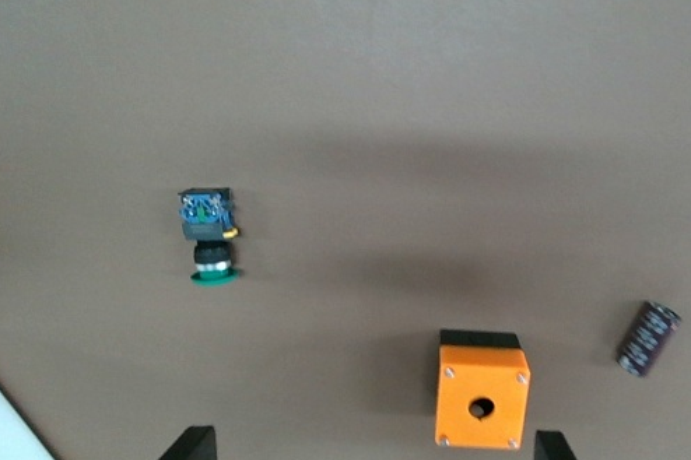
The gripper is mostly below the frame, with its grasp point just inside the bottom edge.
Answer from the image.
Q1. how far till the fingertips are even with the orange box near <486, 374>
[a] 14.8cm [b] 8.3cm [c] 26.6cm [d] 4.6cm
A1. c

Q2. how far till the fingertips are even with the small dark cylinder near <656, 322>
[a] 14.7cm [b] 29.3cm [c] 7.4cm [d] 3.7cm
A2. b

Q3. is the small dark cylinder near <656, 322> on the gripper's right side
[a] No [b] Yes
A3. b

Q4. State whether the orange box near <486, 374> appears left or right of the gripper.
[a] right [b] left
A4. a

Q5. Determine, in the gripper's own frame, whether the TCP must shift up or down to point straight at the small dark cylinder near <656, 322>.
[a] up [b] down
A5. b

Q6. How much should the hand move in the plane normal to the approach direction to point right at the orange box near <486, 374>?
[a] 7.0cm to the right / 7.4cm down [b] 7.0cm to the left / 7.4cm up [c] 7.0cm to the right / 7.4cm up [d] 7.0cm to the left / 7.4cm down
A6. a

